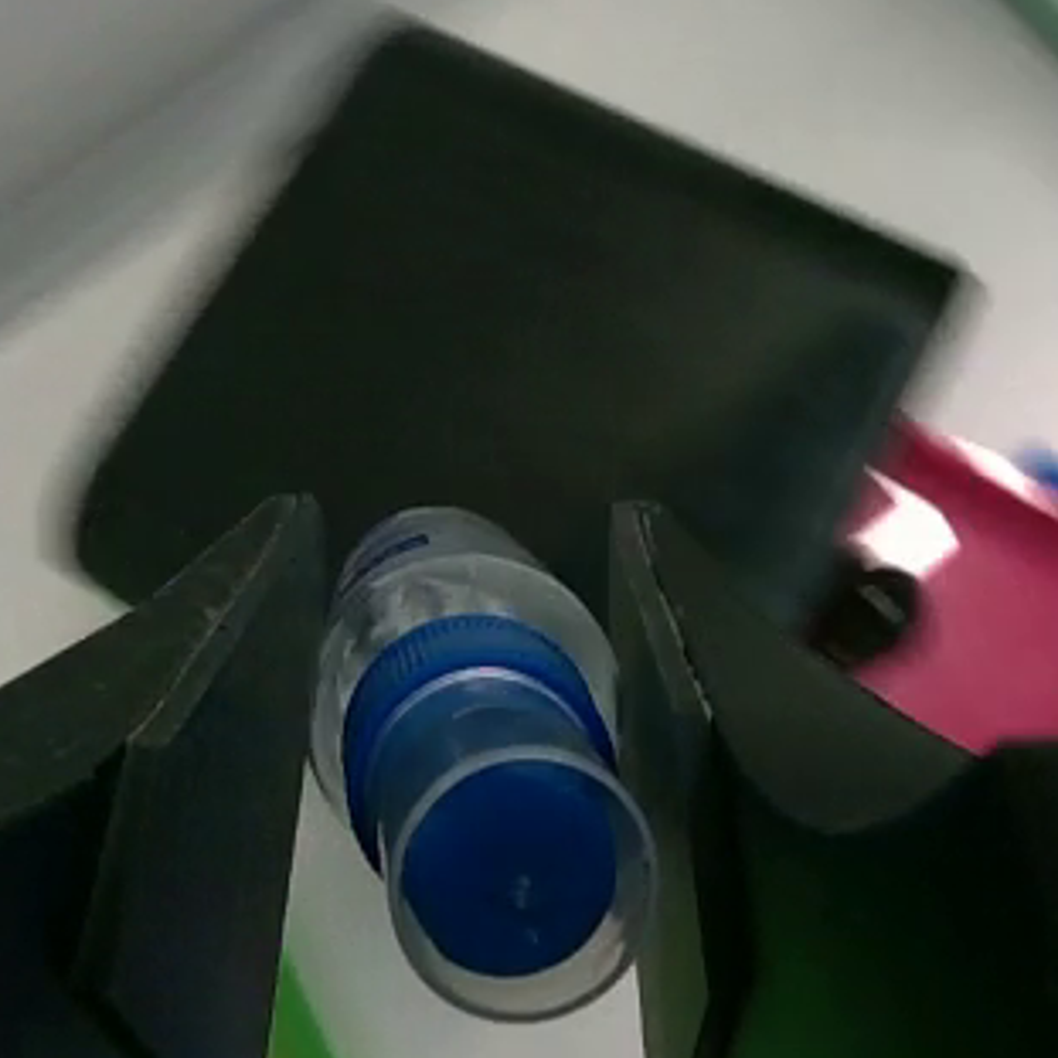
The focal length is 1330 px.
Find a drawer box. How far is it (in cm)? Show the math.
Position in the image: (539, 318)
Edges: (215, 283), (827, 563)
Apparent span = sqrt((827 - 215)^2 + (563 - 283)^2) = 673 px
Real span: about 17.9 cm
Depth = focal length * real span / apparent span = 1330 * 17.9 / 673 = 35.4 cm
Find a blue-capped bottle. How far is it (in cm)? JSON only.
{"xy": [481, 794], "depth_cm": 10.0}
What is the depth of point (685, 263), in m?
0.351
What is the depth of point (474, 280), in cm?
35.7
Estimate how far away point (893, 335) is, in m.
0.338
